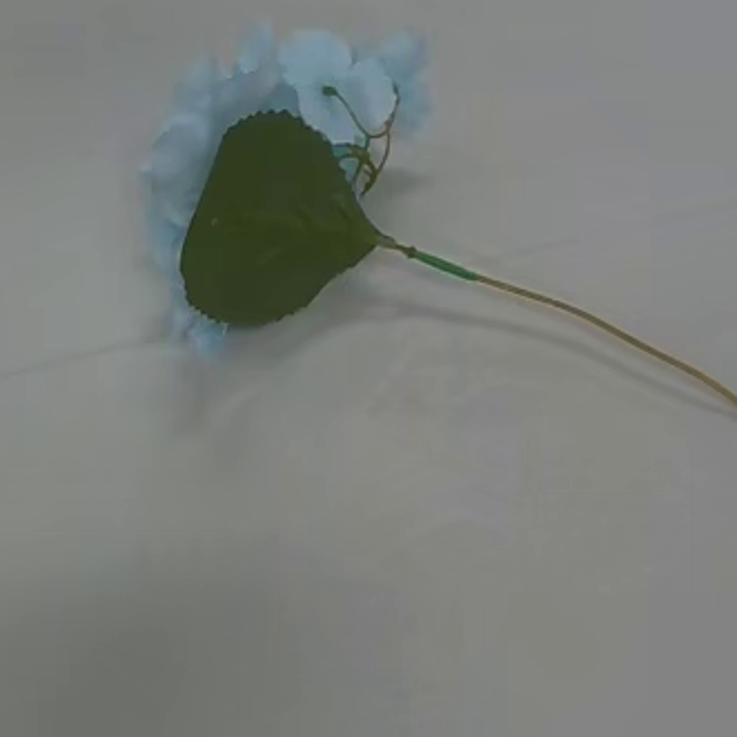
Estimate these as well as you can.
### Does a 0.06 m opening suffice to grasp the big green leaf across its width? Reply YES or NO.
NO.

